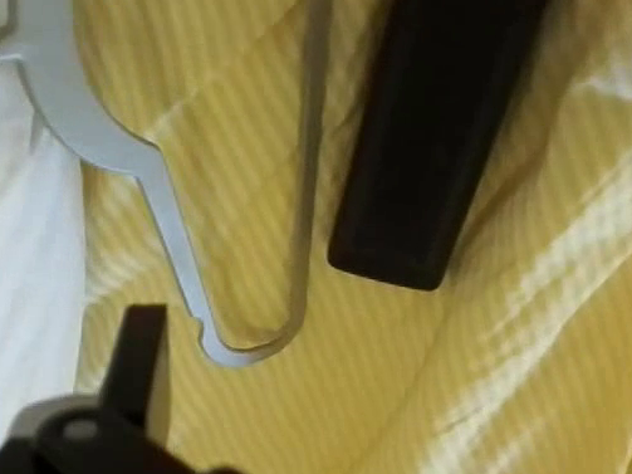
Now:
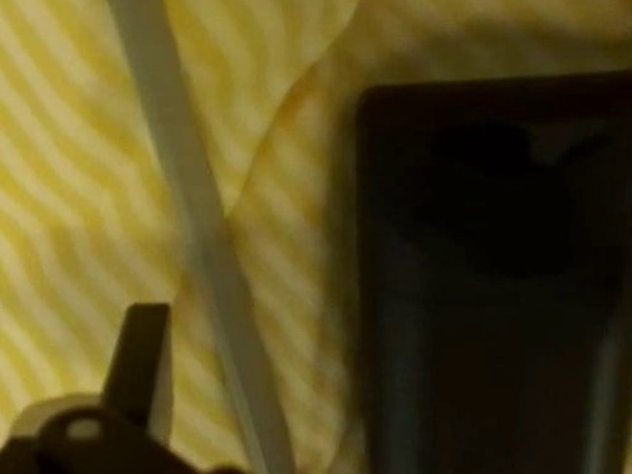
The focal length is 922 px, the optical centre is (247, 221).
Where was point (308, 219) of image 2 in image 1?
out of view
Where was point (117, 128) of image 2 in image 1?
out of view
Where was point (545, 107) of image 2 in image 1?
out of view
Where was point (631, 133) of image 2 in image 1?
out of view
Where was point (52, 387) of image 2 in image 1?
[216, 34]
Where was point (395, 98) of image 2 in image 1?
out of view
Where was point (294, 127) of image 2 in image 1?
out of view
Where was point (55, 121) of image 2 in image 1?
out of view
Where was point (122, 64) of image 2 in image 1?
out of view
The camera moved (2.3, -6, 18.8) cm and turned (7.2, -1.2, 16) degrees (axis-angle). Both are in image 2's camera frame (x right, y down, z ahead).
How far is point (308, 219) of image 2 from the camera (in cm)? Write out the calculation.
In image 1: out of view, so can't triangulate
Depth ≈ 18.3 cm
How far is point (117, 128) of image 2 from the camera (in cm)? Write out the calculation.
In image 1: out of view, so can't triangulate
Depth ≈ 17.1 cm
